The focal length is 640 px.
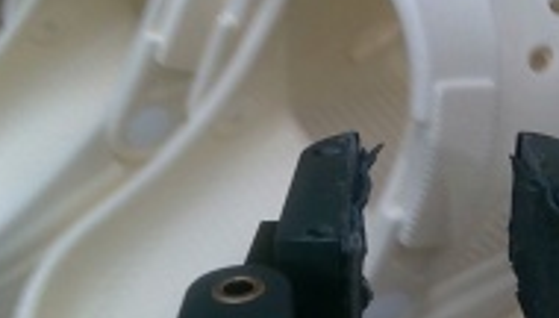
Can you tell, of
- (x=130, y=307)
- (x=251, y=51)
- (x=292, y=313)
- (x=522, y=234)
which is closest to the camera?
(x=292, y=313)

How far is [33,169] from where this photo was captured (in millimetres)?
248

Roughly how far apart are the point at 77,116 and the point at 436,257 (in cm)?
15.9

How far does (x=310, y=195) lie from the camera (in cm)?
8.5

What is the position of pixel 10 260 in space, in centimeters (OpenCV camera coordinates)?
(-8.0, 3.1, 21.1)

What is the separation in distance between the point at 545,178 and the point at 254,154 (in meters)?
0.134

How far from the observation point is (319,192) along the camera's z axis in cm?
8.6

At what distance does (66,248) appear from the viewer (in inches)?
8.27

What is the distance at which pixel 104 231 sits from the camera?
212mm

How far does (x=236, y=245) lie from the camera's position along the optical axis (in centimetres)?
20.8

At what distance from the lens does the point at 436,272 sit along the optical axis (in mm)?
156

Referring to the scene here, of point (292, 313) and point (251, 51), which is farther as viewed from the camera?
point (251, 51)

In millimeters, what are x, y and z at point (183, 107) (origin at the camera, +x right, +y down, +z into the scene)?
(-28, -16, 203)

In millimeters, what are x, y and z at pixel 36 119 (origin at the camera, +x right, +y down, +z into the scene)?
(-88, -15, 255)

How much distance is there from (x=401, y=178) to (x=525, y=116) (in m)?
0.045

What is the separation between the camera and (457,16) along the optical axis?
12.6 centimetres

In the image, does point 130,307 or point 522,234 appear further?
point 130,307

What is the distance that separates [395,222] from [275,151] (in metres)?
0.085

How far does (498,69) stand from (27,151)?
183 millimetres

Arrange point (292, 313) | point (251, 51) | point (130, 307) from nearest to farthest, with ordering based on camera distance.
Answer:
point (292, 313) → point (251, 51) → point (130, 307)

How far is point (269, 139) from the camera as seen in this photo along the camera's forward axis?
8.35 inches
